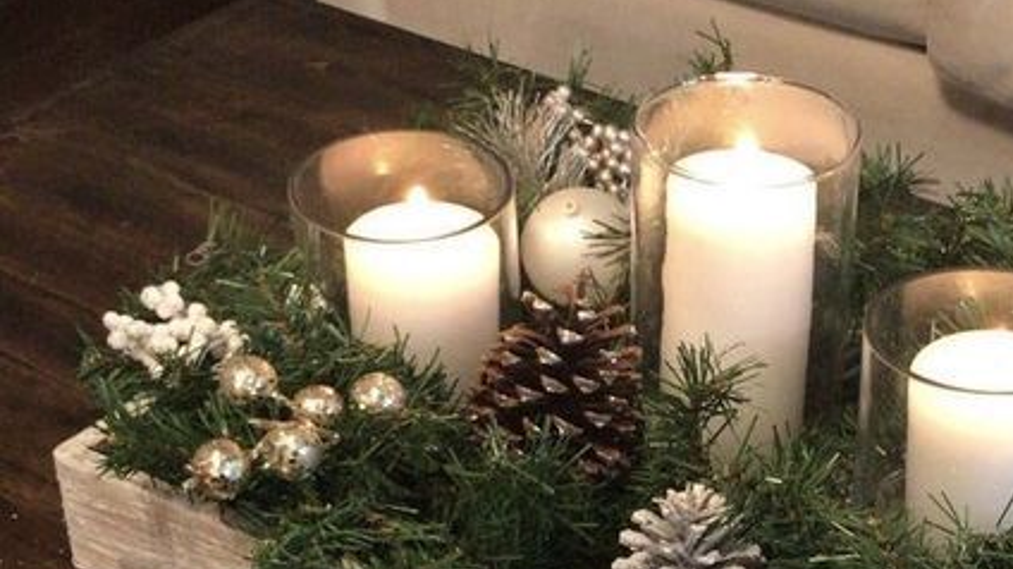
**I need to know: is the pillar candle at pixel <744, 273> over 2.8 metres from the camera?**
no

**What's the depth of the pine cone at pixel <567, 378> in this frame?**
1.63 metres

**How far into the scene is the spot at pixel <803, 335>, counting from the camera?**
1.68 metres

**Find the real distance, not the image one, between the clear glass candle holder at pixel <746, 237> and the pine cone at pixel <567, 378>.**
0.12 metres

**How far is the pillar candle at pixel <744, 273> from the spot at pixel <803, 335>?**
0.06 metres

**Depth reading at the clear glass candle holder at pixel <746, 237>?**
1.64 metres

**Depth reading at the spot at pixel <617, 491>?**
1.64 metres

